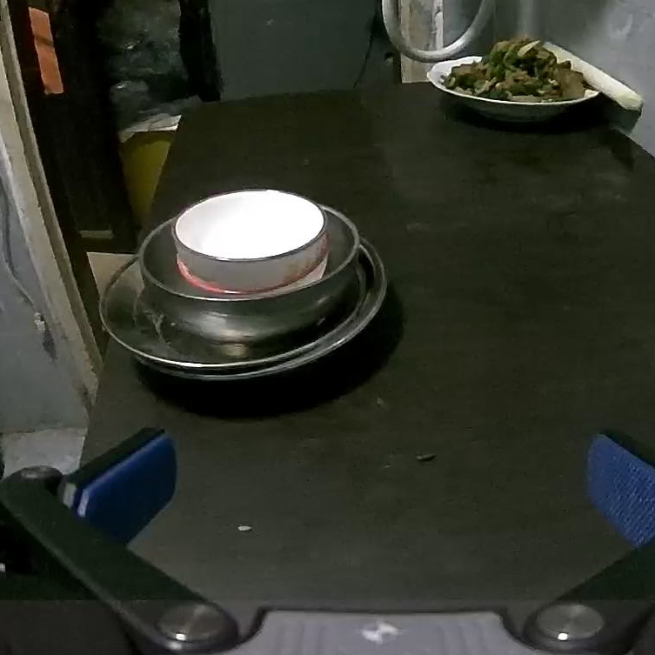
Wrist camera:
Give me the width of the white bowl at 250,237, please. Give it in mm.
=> Approx. 82 mm
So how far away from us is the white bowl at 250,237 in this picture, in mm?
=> Approx. 350 mm
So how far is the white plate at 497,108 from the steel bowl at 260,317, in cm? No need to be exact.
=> Approx. 42 cm
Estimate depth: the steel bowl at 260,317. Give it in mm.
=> Approx. 335 mm
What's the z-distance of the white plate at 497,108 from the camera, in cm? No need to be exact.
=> Approx. 66 cm
